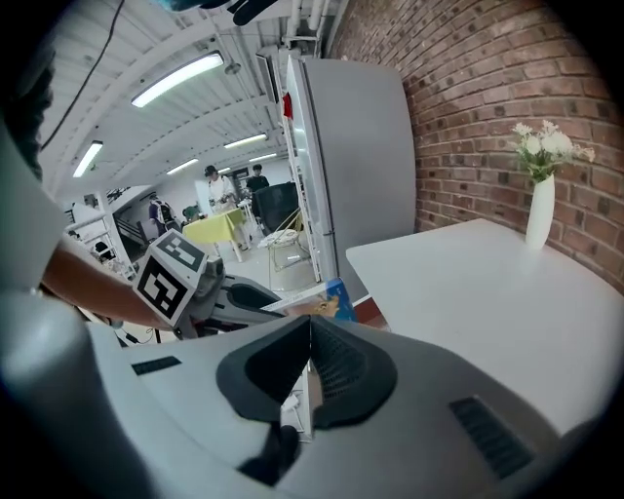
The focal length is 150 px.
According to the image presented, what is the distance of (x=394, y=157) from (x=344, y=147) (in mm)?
257

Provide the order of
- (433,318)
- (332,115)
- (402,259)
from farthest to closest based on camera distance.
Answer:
(332,115) → (402,259) → (433,318)

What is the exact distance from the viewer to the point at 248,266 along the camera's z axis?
213.2 cm

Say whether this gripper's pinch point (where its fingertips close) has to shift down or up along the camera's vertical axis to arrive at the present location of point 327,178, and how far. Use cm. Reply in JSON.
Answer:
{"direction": "up", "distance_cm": 34.8}

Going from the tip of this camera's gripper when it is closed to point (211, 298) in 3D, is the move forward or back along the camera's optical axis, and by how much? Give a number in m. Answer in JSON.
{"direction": "forward", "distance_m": 0.045}

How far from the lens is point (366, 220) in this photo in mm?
695

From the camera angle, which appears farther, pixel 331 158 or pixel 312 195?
pixel 312 195

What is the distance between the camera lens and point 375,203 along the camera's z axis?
0.67 m

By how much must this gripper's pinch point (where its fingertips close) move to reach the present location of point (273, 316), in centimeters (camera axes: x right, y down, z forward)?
(-4.3, 3.4, 6.9)

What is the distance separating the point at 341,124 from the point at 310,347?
2.387ft

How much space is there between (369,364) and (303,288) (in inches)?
58.31

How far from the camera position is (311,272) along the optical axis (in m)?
1.68

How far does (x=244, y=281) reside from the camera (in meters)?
0.22

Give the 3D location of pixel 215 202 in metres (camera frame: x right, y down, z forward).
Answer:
(-1.786, -0.852, 2.385)

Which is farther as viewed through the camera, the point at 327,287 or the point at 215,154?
the point at 215,154

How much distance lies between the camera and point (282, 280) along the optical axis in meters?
1.68

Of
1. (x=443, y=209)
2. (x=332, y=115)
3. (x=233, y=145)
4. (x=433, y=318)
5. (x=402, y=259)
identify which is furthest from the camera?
(x=233, y=145)

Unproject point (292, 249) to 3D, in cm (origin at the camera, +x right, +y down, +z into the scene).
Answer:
(-30.2, 2.9, 226.4)

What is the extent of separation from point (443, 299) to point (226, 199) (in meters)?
3.02

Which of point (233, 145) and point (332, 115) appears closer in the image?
point (332, 115)

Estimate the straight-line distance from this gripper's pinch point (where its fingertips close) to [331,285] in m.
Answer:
0.09

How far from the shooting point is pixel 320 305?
19.0 cm

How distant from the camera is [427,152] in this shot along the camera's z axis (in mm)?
560

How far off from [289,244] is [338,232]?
2.401ft

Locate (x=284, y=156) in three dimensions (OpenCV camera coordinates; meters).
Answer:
(-0.791, -2.572, 3.706)

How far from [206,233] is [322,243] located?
198.1 centimetres

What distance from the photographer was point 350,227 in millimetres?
698
